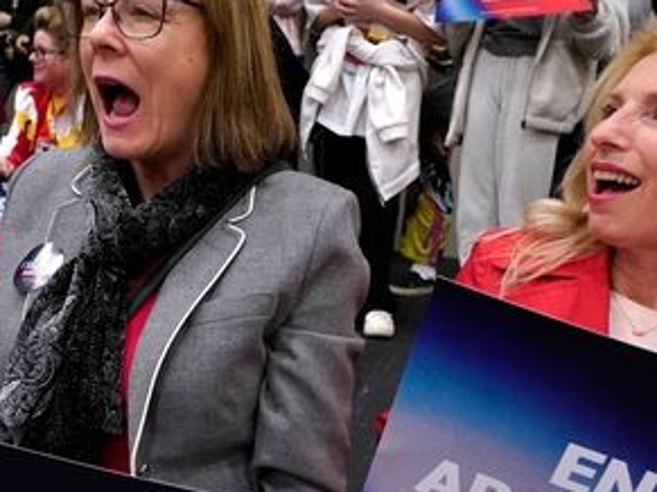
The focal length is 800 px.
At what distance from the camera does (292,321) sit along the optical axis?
1161 millimetres

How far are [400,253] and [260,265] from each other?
388 cm

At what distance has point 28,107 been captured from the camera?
3.85 meters

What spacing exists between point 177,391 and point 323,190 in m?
0.37

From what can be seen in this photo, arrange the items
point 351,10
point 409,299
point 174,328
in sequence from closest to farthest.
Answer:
point 174,328 → point 351,10 → point 409,299

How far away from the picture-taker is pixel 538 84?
2.78m

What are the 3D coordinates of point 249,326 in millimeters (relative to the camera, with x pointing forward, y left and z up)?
(1115, 114, -112)

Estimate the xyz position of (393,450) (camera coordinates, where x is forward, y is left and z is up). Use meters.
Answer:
(0.93, -0.07, -0.23)

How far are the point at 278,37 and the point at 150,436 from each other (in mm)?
2746

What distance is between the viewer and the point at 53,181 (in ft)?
4.58

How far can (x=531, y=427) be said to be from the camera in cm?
87

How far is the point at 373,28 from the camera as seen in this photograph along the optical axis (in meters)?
3.32

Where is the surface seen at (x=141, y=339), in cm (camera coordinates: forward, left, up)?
(114, 27, -14)

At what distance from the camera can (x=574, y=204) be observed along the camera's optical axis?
1.43 metres

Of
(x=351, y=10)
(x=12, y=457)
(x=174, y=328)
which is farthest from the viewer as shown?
(x=351, y=10)

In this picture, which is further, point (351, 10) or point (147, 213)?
point (351, 10)

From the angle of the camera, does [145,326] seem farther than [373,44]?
No

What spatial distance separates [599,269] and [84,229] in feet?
2.79

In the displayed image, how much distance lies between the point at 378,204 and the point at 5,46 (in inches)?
138

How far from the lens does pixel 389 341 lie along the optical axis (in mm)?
3524

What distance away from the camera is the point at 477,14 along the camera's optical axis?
2.71m

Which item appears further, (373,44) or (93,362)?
(373,44)

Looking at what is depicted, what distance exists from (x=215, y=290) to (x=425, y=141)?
325 cm
